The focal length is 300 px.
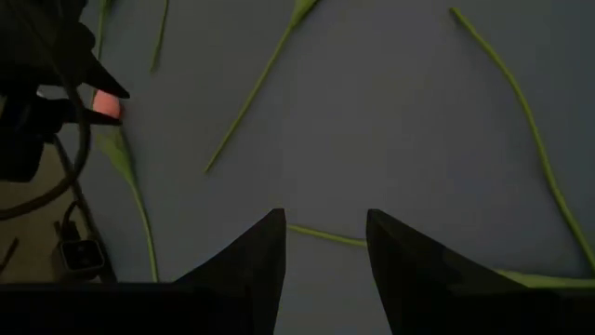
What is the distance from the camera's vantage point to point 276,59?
1.125ft

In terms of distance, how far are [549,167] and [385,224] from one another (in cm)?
21.9

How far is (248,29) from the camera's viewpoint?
365 mm

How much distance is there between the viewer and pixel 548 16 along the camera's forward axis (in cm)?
24.8

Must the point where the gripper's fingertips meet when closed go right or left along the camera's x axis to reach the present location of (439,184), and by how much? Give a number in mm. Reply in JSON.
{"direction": "right", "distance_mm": 109}

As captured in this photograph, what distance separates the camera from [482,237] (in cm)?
24.0

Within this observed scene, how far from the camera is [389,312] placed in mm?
85

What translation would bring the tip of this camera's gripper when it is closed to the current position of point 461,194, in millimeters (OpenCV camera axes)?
(124, 2, 142)

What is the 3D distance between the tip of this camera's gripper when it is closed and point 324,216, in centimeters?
18.6

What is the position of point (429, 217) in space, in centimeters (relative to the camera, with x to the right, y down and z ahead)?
(11.0, 4.1, 25.8)

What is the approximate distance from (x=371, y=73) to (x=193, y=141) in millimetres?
221

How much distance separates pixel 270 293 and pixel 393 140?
23.1 cm

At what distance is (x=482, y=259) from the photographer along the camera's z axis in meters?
0.238

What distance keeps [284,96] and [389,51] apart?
4.53 inches

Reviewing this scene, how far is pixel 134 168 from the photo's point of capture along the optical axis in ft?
1.320

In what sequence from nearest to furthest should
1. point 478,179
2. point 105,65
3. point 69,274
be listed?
point 478,179, point 69,274, point 105,65

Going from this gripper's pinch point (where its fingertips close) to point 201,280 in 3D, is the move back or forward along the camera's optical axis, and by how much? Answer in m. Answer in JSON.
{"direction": "back", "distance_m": 0.051}

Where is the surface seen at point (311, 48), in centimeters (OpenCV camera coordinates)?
(1.3, -13.0, 32.7)

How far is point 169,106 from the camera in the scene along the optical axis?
395mm

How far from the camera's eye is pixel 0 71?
212 millimetres

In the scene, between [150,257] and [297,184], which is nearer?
[297,184]

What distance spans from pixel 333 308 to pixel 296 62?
0.253 m

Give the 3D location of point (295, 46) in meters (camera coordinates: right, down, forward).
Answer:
(-0.005, -0.136, 0.336)

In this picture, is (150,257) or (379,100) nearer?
(379,100)

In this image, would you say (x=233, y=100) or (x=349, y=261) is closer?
(x=349, y=261)

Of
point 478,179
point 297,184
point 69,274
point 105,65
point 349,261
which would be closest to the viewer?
point 478,179

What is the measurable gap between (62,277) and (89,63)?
0.251 metres
